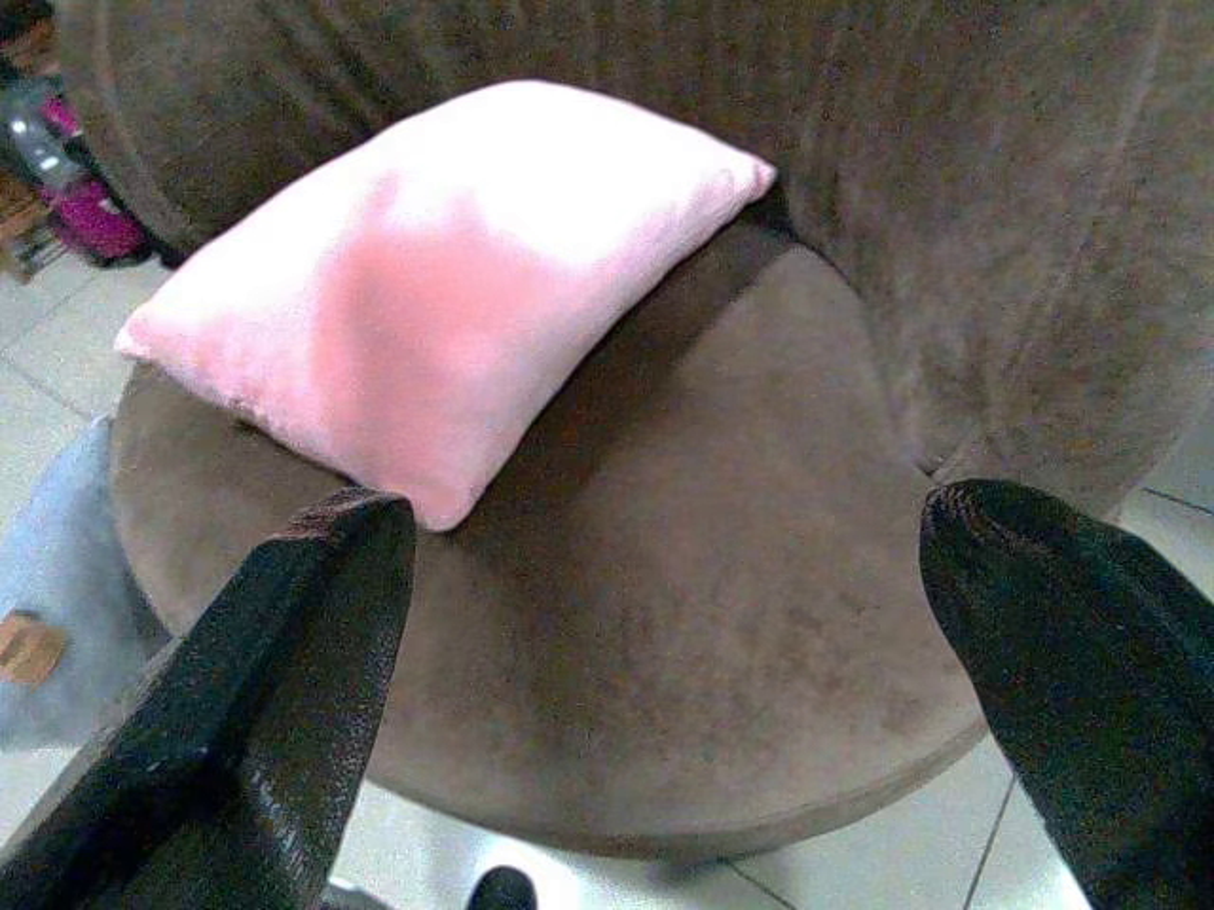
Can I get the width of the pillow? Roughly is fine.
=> Approximately 22 cm.
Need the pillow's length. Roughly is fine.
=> Approximately 32 cm.
